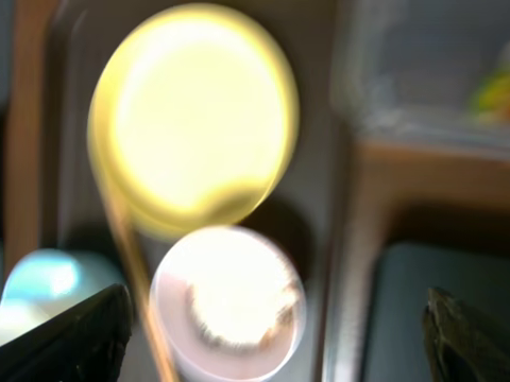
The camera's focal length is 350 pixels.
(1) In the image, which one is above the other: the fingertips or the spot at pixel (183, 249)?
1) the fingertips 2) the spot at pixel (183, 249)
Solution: 2) the spot at pixel (183, 249)
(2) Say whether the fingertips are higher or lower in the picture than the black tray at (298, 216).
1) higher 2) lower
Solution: 2) lower
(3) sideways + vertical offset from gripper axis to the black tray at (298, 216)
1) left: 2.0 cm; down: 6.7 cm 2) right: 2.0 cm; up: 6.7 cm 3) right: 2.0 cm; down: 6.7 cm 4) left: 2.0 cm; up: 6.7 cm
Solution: 3) right: 2.0 cm; down: 6.7 cm
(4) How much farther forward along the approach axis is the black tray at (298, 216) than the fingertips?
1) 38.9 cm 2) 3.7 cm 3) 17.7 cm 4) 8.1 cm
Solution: 3) 17.7 cm
